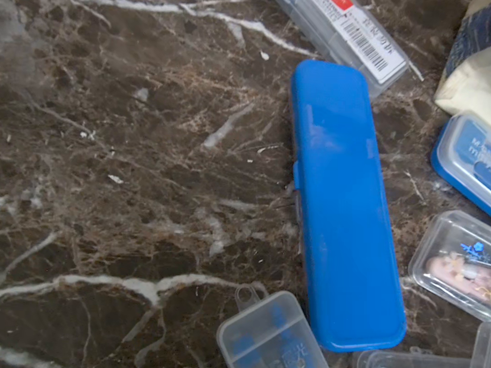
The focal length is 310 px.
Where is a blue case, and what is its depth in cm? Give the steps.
Location: (343, 206)
Endpoints: (330, 63), (361, 351)
Size in pixels = sqrt((361 - 330)^2 + (351 - 63)^2) = 290 px
Physical size ≈ 15.8 cm
Distance from the camera = focal length * physical size / size in pixels = 310 * 15.8 / 290 = 16.9 cm
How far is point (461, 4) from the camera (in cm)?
26.9
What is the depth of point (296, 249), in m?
0.174
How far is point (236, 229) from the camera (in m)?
0.167
